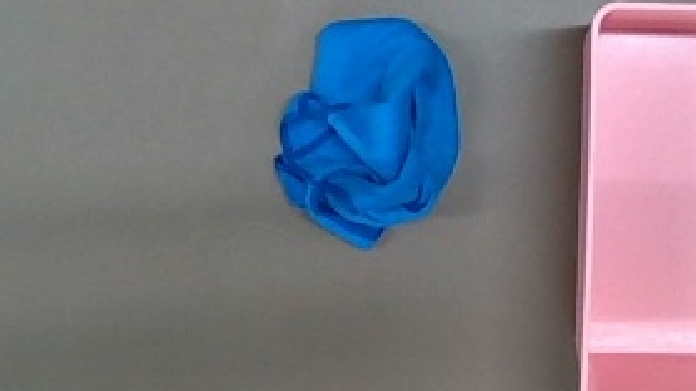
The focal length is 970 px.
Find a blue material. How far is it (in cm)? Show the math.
Location: (364, 161)
Endpoints: (330, 228), (419, 29)
Size in pixels = sqrt((419 - 330)^2 + (228 - 29)^2) = 218 px
True size: about 14.3 cm
Distance = focal length * true size / size in pixels = 970 * 14.3 / 218 = 63.6 cm
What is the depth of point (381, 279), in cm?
65.8
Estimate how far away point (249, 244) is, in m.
0.654
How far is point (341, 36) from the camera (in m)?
0.626
